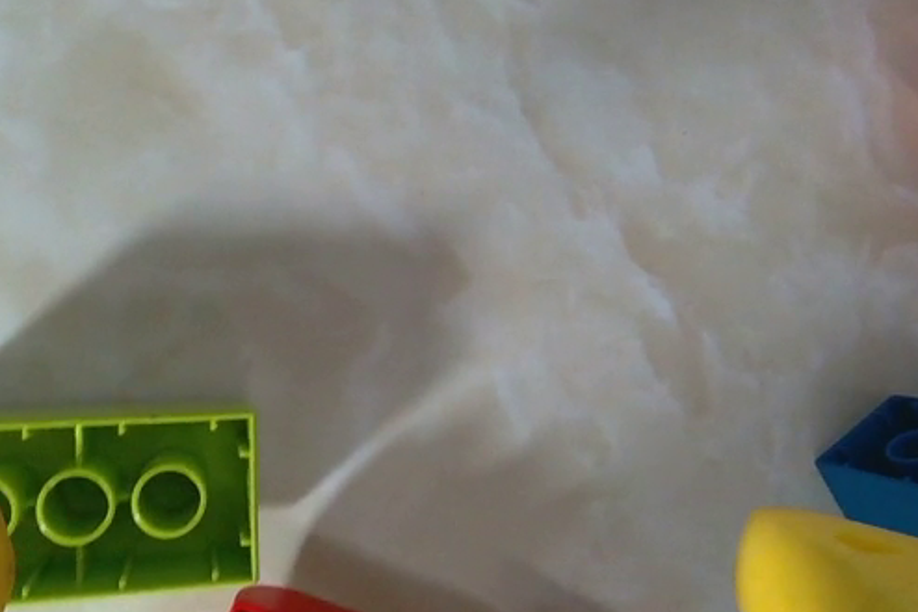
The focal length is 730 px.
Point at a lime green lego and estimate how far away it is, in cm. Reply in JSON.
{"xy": [121, 501], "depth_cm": 13.5}
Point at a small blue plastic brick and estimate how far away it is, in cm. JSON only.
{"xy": [896, 473], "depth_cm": 17.4}
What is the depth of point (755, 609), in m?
0.090
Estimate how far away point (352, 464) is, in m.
0.162
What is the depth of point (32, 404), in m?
0.148
